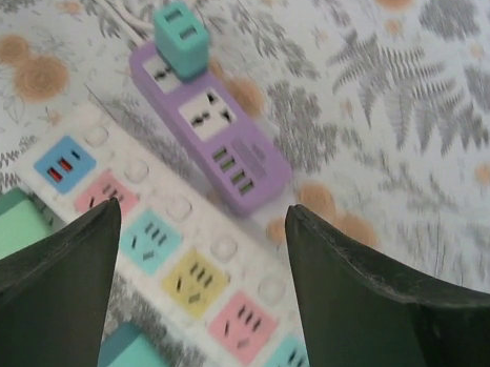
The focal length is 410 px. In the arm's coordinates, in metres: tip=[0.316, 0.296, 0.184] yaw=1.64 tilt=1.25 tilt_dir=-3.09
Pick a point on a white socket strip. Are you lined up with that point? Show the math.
White socket strip: pixel (203, 229)
Going straight down, the gripper lands at: (196, 265)
Gap right in the picture: about 0.004 m
Gap up in the picture: about 0.025 m
Picture right, in the arm's axes = (cos(yaw), sin(yaw)) = (cos(1.64), sin(1.64)) = (-0.069, 0.998)
Picture up, in the arm's axes = (-sin(yaw), cos(yaw)) = (-0.998, -0.069)
Move = gap right * picture right + gap up * picture up = 0.004 * (-0.069, 0.998) + 0.025 * (-0.998, -0.069) = (-0.025, 0.002) m
Goal = tip + move = (0.316, 0.296) + (-0.025, 0.002) = (0.291, 0.298) m
Distance to move = sqrt((-0.025)^2 + 0.002^2) = 0.025 m
Lined up (within 0.02 m)? 0.025 >= 0.02, so no
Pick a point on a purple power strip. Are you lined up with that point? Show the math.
Purple power strip: pixel (239, 160)
Going straight down, the gripper lands at: (196, 265)
Gap right in the picture: about 0.030 m
Gap up in the picture: about 0.076 m
Picture right, in the arm's axes = (cos(yaw), sin(yaw)) = (cos(1.64), sin(1.64)) = (-0.069, 0.998)
Picture up, in the arm's axes = (-sin(yaw), cos(yaw)) = (-0.998, -0.069)
Move = gap right * picture right + gap up * picture up = 0.030 * (-0.069, 0.998) + 0.076 * (-0.998, -0.069) = (-0.078, 0.025) m
Goal = tip + move = (0.316, 0.296) + (-0.078, 0.025) = (0.238, 0.321) m
Distance to move = sqrt((-0.078)^2 + 0.025^2) = 0.082 m
Lined up (within 0.02 m)? 0.082 >= 0.02, so no
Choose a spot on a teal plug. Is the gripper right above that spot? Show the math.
Teal plug: pixel (180, 35)
Going straight down, the gripper lands at: (196, 265)
Gap right in the picture: about -0.015 m
Gap up in the picture: about 0.149 m
Picture right, in the arm's axes = (cos(yaw), sin(yaw)) = (cos(1.64), sin(1.64)) = (-0.069, 0.998)
Picture up, in the arm's axes = (-sin(yaw), cos(yaw)) = (-0.998, -0.069)
Move = gap right * picture right + gap up * picture up = -0.015 * (-0.069, 0.998) + 0.149 * (-0.998, -0.069) = (-0.148, -0.025) m
Goal = tip + move = (0.316, 0.296) + (-0.148, -0.025) = (0.168, 0.271) m
Distance to move = sqrt((-0.148)^2 + (-0.025)^2) = 0.150 m
Lined up (within 0.02 m)? 0.150 >= 0.02, so no
